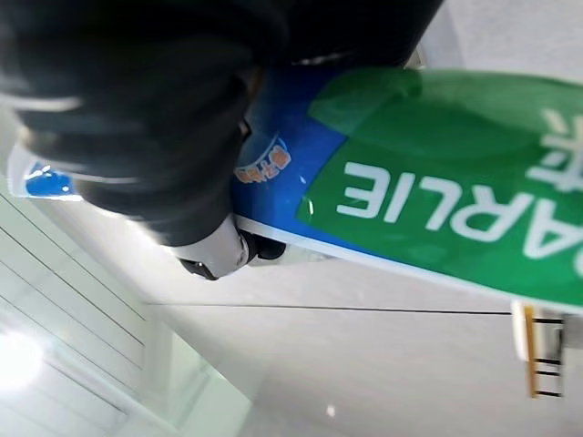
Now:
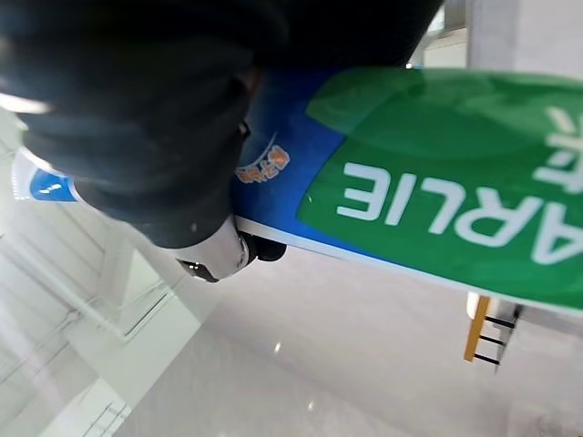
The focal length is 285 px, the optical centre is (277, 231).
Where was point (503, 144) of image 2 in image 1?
moved
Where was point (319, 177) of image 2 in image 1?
moved
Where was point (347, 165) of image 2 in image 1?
moved
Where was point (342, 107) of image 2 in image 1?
moved
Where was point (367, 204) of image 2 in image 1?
moved
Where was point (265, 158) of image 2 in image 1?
moved
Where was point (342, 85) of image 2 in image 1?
moved
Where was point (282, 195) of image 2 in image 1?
moved
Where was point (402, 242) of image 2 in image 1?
moved
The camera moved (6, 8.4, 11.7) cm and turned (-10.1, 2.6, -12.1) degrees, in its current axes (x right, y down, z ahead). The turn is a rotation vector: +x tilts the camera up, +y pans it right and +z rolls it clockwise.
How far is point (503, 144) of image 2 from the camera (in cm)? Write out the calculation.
In image 1: it moved, so can't triangulate
Depth ≈ 7.1 cm
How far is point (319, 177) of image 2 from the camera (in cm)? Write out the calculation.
In image 1: it moved, so can't triangulate
Depth ≈ 9.2 cm
